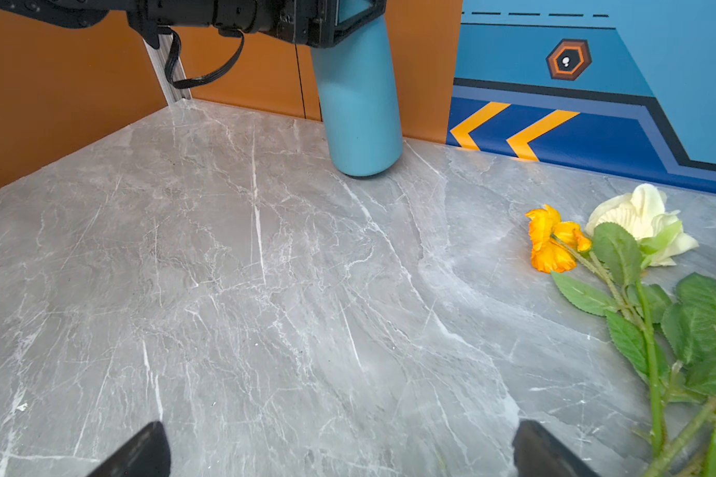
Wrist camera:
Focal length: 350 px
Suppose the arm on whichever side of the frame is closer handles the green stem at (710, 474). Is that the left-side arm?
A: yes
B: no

B

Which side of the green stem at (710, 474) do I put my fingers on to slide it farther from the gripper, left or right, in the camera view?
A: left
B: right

A

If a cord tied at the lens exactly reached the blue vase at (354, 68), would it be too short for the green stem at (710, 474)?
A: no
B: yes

A

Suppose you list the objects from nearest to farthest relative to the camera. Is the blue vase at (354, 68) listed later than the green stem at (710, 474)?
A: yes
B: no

A

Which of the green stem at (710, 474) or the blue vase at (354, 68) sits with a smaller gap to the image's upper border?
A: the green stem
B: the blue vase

B

